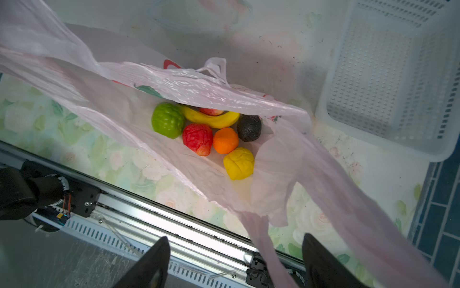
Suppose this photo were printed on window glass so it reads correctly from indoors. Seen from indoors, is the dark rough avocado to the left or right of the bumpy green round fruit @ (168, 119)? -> right
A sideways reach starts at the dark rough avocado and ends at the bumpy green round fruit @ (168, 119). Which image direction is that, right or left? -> left
